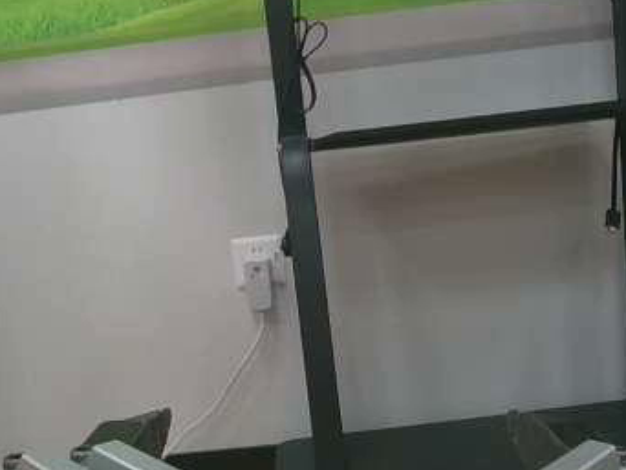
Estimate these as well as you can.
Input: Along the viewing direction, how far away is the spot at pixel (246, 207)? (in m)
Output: 1.229 meters
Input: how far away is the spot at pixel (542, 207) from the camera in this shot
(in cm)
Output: 122.4 centimeters
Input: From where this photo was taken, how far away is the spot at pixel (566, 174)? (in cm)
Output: 121.8 centimeters
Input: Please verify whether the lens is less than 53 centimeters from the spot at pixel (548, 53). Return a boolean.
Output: false
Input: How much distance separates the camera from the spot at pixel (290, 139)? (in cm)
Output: 99.9 centimeters
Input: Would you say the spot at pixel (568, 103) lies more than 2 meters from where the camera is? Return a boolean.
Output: false
